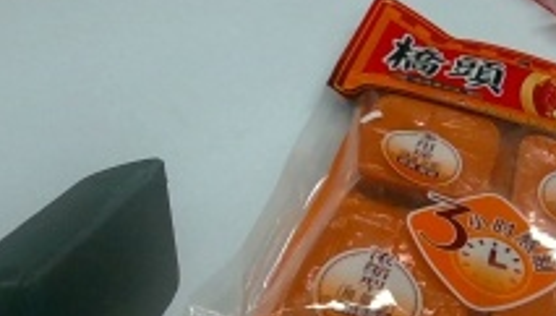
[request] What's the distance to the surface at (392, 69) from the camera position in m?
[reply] 0.304 m, roughly.
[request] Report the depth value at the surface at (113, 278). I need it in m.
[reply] The surface at (113, 278) sits about 0.081 m away.
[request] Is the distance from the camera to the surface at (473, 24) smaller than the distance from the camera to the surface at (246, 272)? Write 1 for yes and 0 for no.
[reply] 0
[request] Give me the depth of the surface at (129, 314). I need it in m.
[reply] It's about 0.084 m away.
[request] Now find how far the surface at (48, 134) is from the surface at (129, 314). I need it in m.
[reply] 0.222 m or so.
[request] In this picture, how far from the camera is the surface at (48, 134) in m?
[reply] Its depth is about 0.287 m.
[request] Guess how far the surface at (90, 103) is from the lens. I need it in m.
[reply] It's about 0.304 m away.
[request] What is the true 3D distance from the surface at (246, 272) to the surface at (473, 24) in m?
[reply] Around 0.227 m, point to point.
